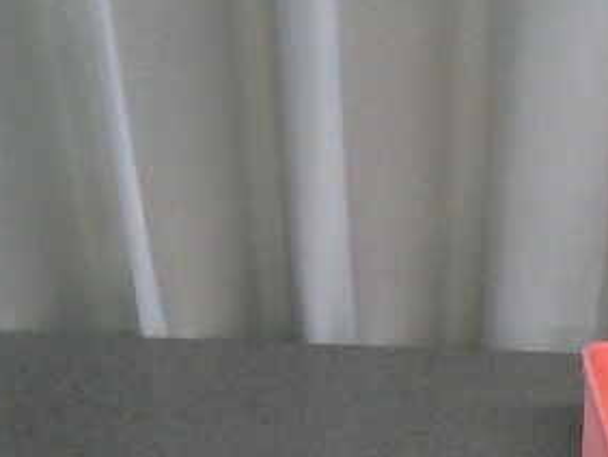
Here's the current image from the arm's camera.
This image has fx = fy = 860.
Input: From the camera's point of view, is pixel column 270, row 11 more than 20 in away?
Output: yes
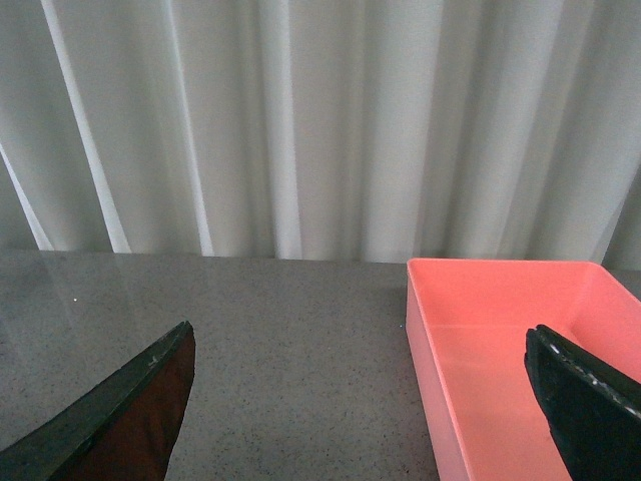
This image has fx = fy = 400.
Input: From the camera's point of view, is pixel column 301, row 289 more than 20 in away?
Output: yes
